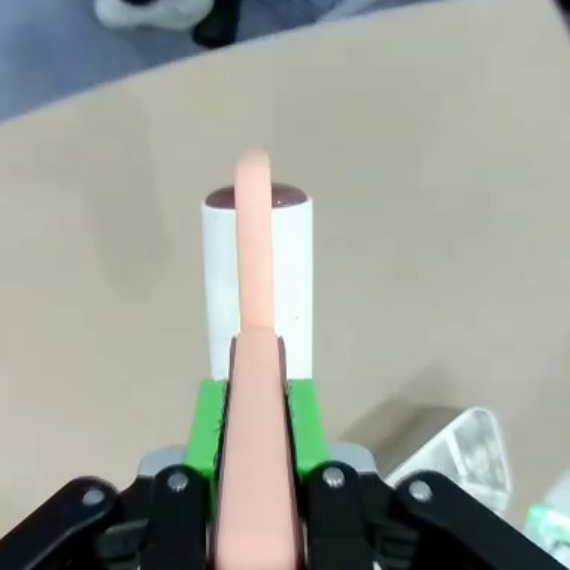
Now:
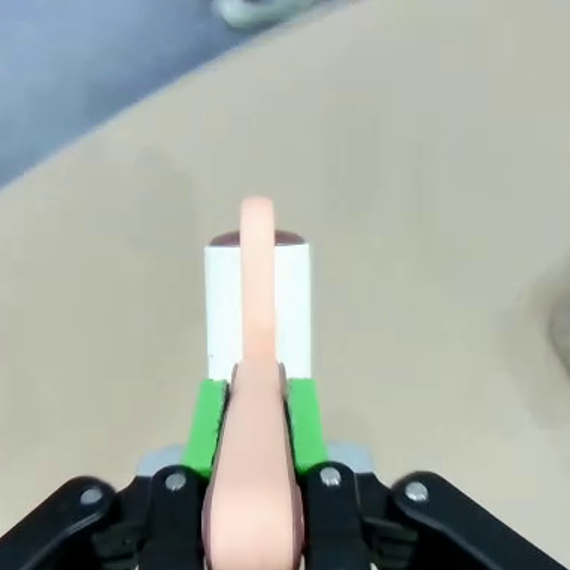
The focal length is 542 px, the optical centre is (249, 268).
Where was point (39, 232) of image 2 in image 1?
out of view
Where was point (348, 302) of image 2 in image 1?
[78, 470]
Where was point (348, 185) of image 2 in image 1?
[99, 333]
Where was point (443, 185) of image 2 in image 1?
hidden
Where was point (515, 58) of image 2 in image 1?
[354, 185]
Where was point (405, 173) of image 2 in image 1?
[173, 324]
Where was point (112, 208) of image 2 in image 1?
out of view
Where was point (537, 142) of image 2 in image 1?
[351, 295]
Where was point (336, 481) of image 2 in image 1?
on the gripper
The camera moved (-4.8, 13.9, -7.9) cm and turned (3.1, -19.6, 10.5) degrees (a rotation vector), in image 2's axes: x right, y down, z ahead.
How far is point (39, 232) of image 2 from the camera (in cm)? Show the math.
Match in image 1: out of view, so can't triangulate
Depth ≈ 41.5 cm
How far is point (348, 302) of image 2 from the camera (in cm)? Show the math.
Match in image 1: (78, 470)
Lens distortion: too large to triangulate
Depth ≈ 42.7 cm
